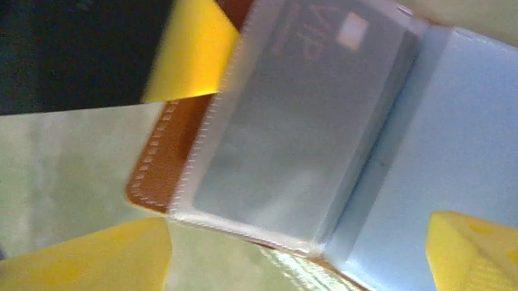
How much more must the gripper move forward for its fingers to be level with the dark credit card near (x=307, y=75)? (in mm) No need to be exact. 37
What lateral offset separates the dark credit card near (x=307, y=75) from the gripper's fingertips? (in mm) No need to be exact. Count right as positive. 3
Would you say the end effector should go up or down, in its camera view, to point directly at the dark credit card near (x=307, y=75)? up
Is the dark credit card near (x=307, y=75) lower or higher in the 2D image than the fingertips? higher
